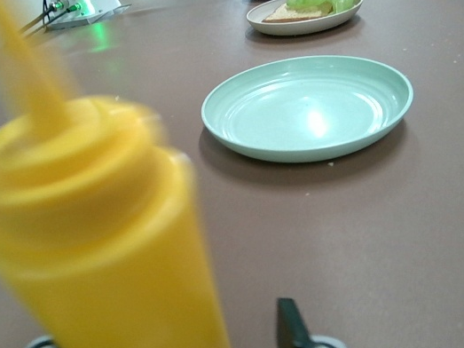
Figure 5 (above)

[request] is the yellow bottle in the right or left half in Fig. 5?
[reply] left
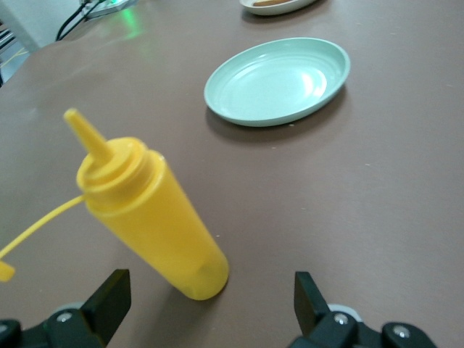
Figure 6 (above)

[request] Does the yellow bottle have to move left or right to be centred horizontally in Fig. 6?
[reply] right
